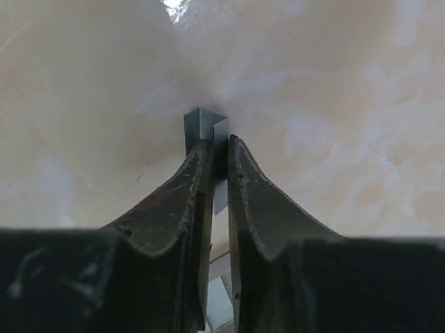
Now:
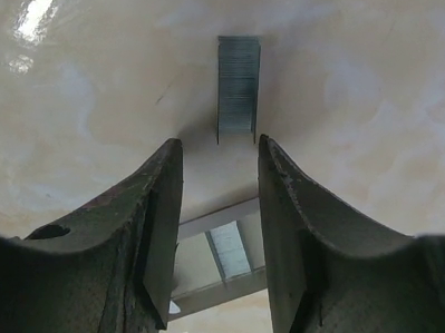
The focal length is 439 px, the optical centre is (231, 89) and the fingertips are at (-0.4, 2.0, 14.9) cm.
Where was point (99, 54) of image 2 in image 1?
[77, 146]
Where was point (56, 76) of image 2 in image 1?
[35, 173]
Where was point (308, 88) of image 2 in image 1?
[270, 144]
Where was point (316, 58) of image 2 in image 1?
[275, 118]
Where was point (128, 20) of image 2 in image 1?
[104, 112]
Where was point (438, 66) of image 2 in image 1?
[373, 108]
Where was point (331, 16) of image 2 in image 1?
[284, 81]
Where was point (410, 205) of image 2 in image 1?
[364, 226]
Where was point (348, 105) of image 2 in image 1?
[305, 152]
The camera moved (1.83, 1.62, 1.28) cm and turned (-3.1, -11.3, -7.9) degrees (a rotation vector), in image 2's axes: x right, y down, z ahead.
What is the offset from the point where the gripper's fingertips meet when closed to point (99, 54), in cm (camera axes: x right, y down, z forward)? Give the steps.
In image 1: (77, 146)
Lens distortion: small
Corrected for the turn = (77, 146) rotated by (3.1, 11.3, 7.9) degrees = (165, 105)
Parallax in x = 165 - 99 = 66 px
Pixels from centre = 165 - 231 = -66 px
Depth = (focal length × move right - pixels from centre × move ahead) / parallax = (439 × 1.83 - (-66) × 1.28) / 66 = (803.37 - (-84.48)) / 66 = 887.85 / 66 = 13.5 cm
Right of the camera = (x - centre x) × depth / focal length = (99 - 231) × 13.5 / 439 = -4.1 cm
Down from the camera = (y - centre y) × depth / focal length = (54 - 89) × 13.5 / 439 = -1.1 cm
From the fingertips = (right, down, depth) - fingertips = (-4.1, -1.1, 13.5) - (-0.4, 2.0, 14.9) = (-3.7, -3.1, -1.4) cm
Would the fingertips close on that exact spot? no
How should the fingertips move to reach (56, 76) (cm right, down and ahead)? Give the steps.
In image 1: (35, 173)
Lens distortion: small
Corrected for the turn = (35, 173) rotated by (3.1, 11.3, 7.9) degrees = (125, 124)
Parallax in x = 125 - 56 = 69 px
Pixels from centre = 125 - 231 = -106 px
Depth = (focal length × move right - pixels from centre × move ahead) / parallax = (439 × 1.83 - (-106) × 1.28) / 69 = (803.37 - (-135.68)) / 69 = 939.05 / 69 = 13.6 cm
Right of the camera = (x - centre x) × depth / focal length = (56 - 231) × 13.6 / 439 = -5.4 cm
Down from the camera = (y - centre y) × depth / focal length = (76 - 89) × 13.6 / 439 = -0.4 cm
From the fingertips = (right, down, depth) - fingertips = (-5.4, -0.4, 13.6) - (-0.4, 2.0, 14.9) = (-5.0, -2.4, -1.3) cm
Would the fingertips close on that exact spot? no
